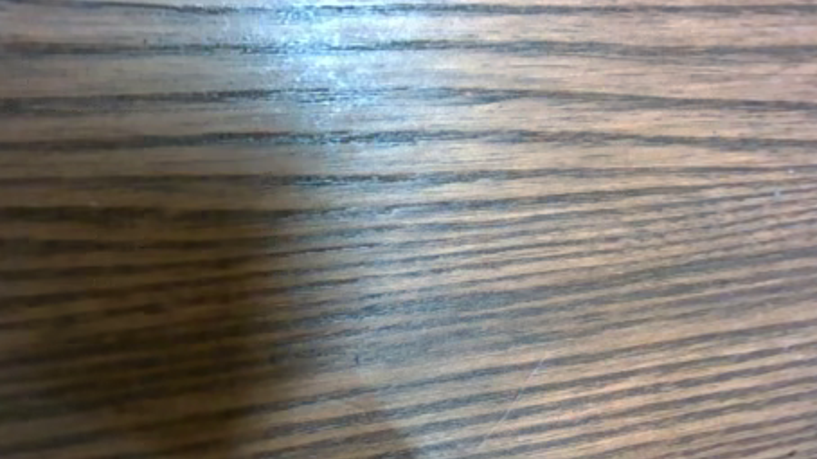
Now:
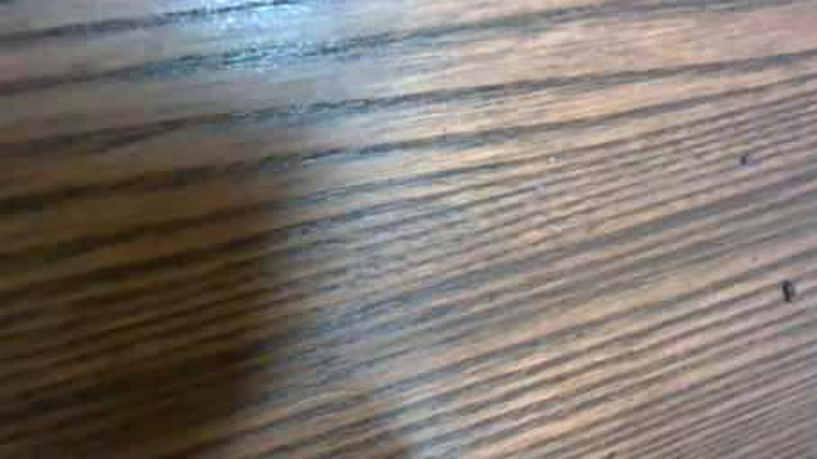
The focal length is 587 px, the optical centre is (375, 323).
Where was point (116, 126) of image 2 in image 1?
[483, 87]
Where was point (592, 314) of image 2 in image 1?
[798, 315]
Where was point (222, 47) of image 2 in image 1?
[571, 37]
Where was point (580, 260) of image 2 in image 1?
[797, 264]
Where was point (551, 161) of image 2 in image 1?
[789, 172]
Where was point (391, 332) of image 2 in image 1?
[641, 299]
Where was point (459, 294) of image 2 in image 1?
[699, 276]
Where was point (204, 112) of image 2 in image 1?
[547, 86]
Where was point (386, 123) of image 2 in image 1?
[673, 118]
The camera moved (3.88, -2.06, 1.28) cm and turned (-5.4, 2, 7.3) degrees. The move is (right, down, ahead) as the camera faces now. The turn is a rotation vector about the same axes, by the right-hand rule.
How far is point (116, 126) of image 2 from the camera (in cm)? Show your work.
Same point in image 1: (483, 87)
Lens distortion: small
With the camera's turn undone = (483, 87) rotated by (5.4, -2, -7.3) degrees = (431, 10)
Parallax in x = 431 - 116 = 315 px
Pixels from centre = 431 - 375 = 56 px
Depth = (focal length · move right - pixels from centre · move ahead) / parallax = (587 · 3.88 - 56 · 1.28) / 315 = (2277.56 - 71.68) / 315 = 2205.88 / 315 = 7.0 cm
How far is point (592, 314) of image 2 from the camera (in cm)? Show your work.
Same point in image 1: (798, 315)
Lens distortion: small
With the camera's turn undone = (798, 315) rotated by (5.4, -2, -7.3) degrees = (764, 209)
Parallax in x = 764 - 592 = 172 px
Pixels from centre = 764 - 375 = 389 px
Depth = (focal length · move right - pixels from centre · move ahead) / parallax = (587 · 3.88 - 389 · 1.28) / 172 = (2277.56 - 497.92) / 172 = 1779.64 / 172 = 10.3 cm
